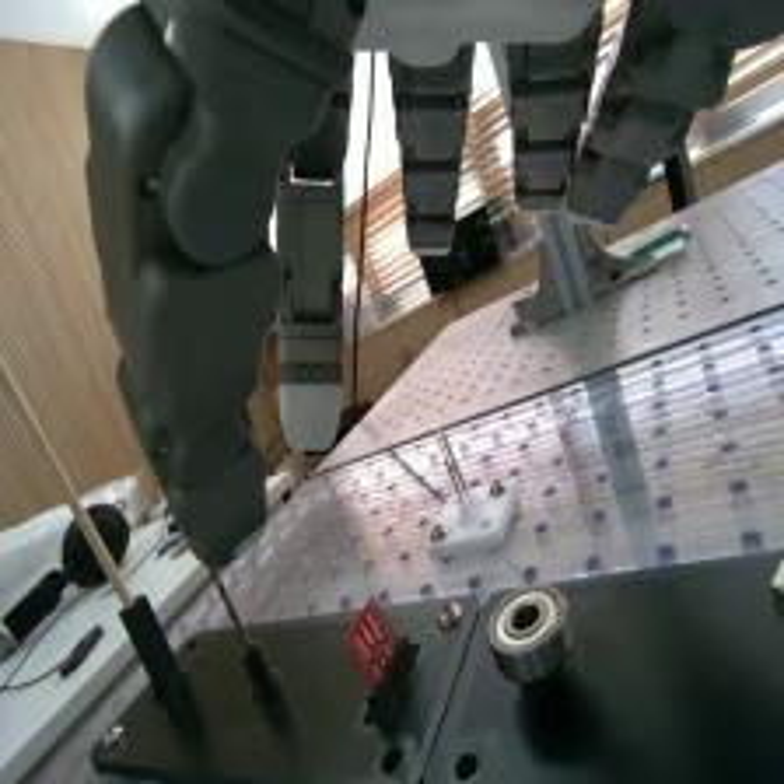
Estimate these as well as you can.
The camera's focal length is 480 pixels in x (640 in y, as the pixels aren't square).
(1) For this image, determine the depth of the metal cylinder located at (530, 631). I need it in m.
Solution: 0.136 m.
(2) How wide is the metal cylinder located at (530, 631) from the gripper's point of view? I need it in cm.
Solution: 2.2 cm.
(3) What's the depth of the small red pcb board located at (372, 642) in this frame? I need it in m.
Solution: 0.172 m.
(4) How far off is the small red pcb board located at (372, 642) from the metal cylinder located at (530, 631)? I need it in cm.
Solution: 6.2 cm.
